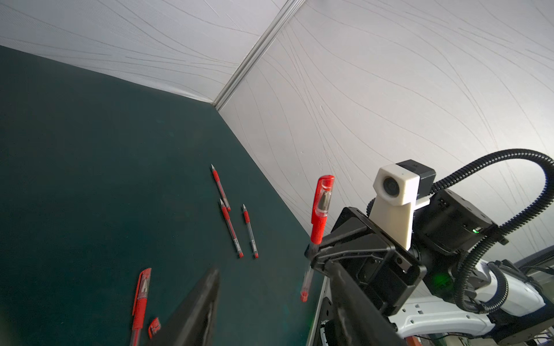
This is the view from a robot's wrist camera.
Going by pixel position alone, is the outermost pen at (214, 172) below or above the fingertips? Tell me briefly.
In the 2D image, the outermost pen at (214, 172) is above the fingertips.
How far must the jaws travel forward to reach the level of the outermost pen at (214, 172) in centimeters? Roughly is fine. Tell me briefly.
38 cm more.
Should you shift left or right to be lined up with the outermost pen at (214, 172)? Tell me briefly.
Left.
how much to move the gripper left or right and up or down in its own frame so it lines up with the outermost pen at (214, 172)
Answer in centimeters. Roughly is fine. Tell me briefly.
Go 15 cm left and 15 cm down.
